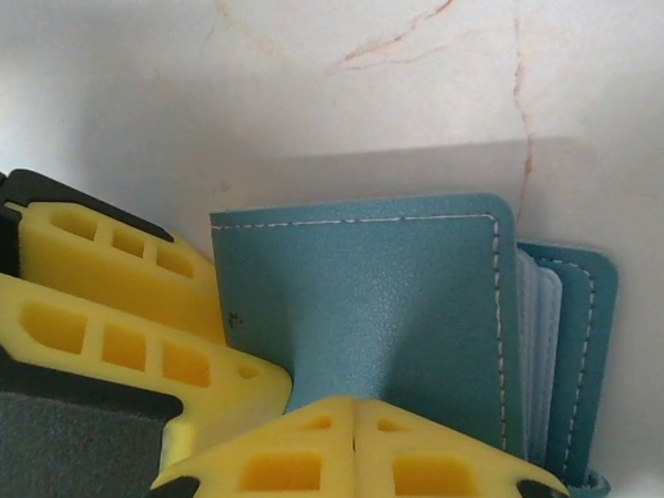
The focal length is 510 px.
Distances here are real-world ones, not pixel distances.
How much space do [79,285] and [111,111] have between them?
62 mm

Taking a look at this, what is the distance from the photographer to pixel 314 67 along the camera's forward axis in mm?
111

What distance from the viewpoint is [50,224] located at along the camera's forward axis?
0.11m

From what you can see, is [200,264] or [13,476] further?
[200,264]

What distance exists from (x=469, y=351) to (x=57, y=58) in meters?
0.15

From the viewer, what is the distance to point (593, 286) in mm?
86

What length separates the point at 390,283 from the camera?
0.09m

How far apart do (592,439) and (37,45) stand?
7.40 inches

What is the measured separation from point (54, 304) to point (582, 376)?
9.2cm

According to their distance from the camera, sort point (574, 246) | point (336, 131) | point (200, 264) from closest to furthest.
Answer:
point (574, 246) → point (336, 131) → point (200, 264)

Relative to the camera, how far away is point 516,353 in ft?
0.27

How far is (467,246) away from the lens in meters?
0.08

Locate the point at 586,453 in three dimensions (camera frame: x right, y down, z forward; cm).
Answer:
(4.6, 3.7, 8.9)

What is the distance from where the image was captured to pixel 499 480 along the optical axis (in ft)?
0.21

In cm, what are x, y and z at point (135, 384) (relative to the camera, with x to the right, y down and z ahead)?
(-3.1, 2.2, 8.2)

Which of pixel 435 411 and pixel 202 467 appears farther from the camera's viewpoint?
pixel 435 411

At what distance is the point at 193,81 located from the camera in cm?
13.1

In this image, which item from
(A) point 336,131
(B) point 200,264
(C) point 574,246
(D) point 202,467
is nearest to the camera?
(D) point 202,467

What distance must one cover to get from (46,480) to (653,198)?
10.5cm

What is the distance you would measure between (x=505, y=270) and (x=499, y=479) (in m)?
0.03

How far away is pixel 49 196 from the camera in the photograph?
0.12m

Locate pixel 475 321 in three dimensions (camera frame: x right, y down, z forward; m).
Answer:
(0.024, 0.012, 0.084)

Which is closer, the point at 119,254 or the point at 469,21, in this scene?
the point at 469,21
